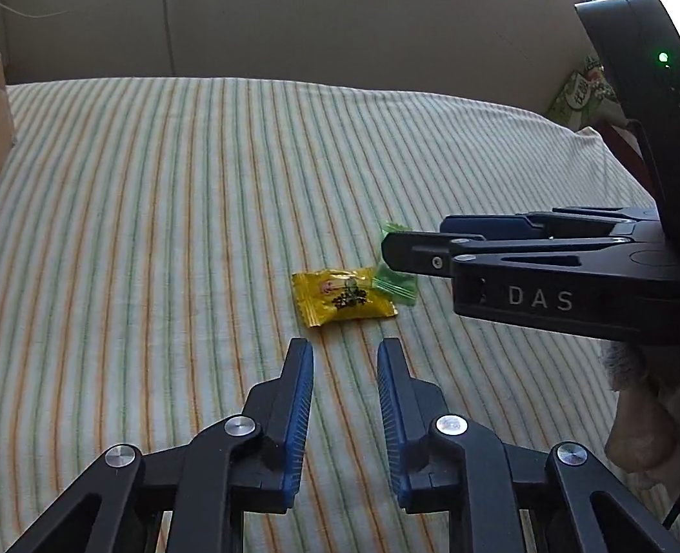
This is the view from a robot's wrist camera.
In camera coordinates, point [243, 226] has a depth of 19.7 cm.
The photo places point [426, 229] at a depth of 23.3 cm.
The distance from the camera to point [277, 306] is 17.6 cm.
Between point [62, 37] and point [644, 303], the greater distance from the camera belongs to point [62, 37].
